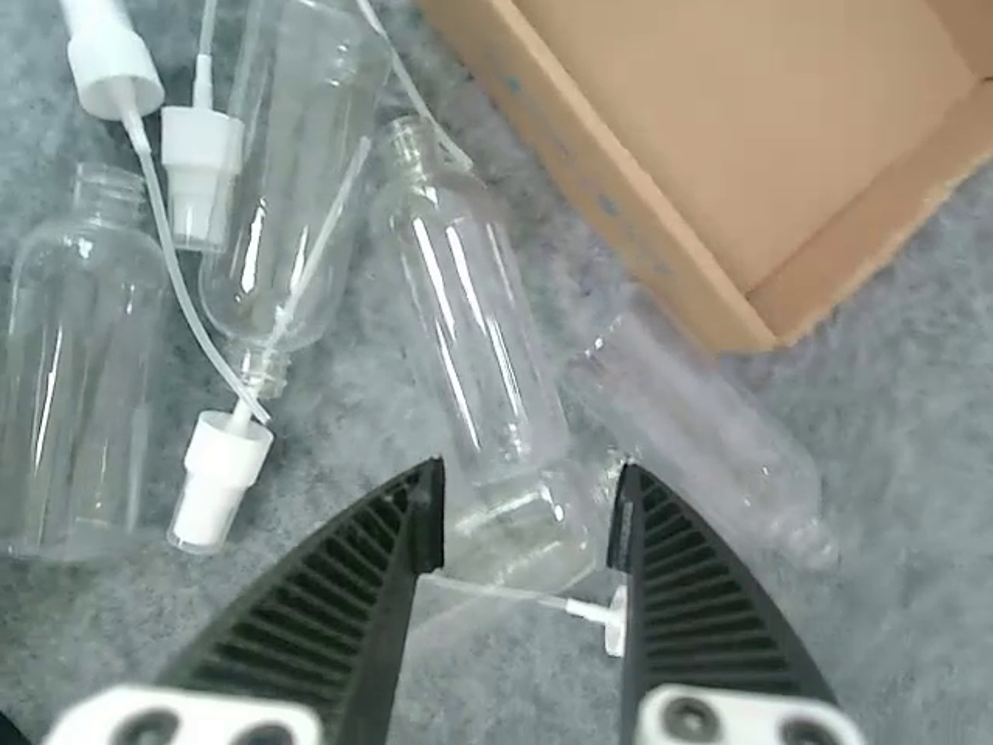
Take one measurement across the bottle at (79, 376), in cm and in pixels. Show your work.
Physical span ≈ 12.1 cm
Edge pixels: (59, 559), (103, 167)
Apparent span = √((103 − 59)² + (559 − 167)²) = 394 px
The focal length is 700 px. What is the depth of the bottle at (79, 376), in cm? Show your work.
Depth = focal length × physical span / apparent span = 700 × 12.1 / 394 = 21.5 cm
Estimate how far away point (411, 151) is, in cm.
24.3
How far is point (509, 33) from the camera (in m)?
0.196
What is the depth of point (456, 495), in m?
0.243
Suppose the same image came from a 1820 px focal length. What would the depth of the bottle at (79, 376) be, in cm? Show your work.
Depth = focal length × physical span / apparent span = 1820 × 12.1 / 394 = 55.9 cm
